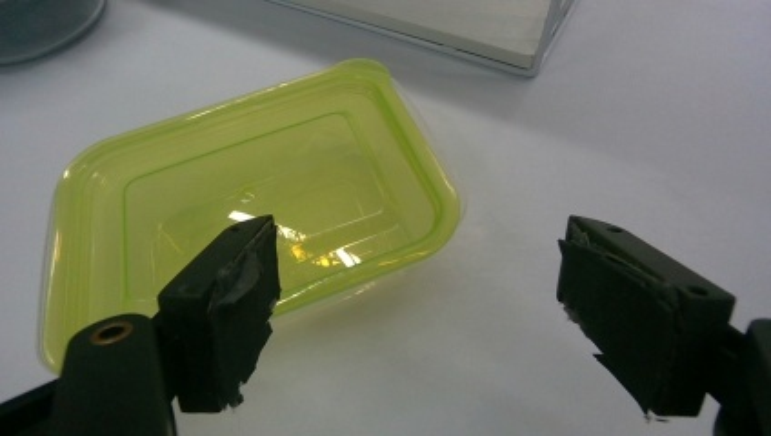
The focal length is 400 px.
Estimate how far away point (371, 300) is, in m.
0.181
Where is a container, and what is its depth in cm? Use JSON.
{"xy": [255, 140], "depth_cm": 18.0}
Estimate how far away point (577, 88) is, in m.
0.243
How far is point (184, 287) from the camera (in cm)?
6.6
